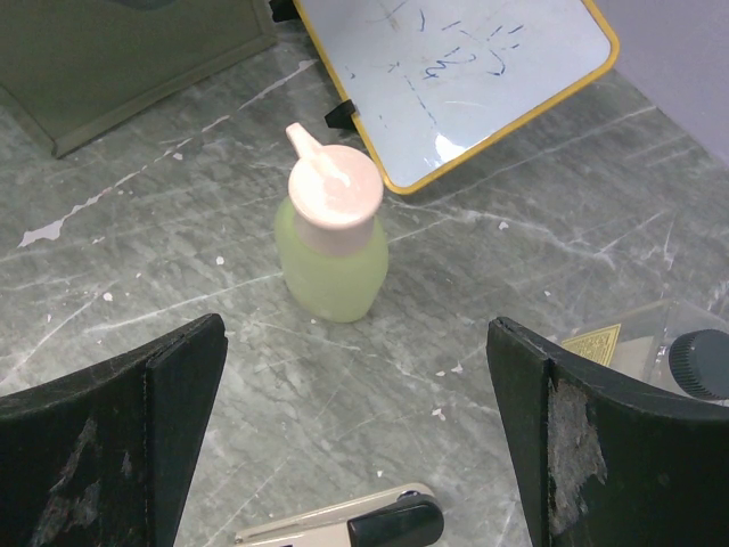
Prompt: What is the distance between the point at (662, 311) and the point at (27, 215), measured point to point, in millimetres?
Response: roughly 491 mm

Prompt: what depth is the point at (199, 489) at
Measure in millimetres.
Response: Roughly 337 mm.

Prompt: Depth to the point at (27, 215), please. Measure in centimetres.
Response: Looks like 38 cm.

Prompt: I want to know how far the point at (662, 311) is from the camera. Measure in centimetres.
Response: That's 26 cm.

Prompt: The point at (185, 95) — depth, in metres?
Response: 0.44 m or so.

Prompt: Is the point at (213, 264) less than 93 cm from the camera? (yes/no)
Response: yes

